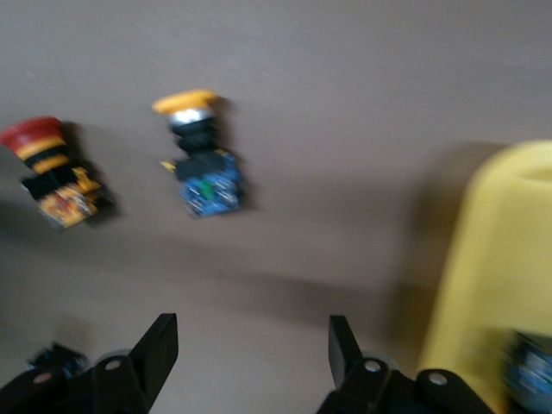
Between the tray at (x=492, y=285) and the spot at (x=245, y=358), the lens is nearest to the tray at (x=492, y=285).
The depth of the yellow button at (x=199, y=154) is 0.208 meters.
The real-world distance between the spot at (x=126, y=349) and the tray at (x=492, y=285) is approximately 0.284 meters.
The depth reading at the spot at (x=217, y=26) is 0.215 meters.
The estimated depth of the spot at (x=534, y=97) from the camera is 0.196 meters.
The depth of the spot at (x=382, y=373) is 0.107 meters.
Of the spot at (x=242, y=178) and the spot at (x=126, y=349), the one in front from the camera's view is the spot at (x=242, y=178).
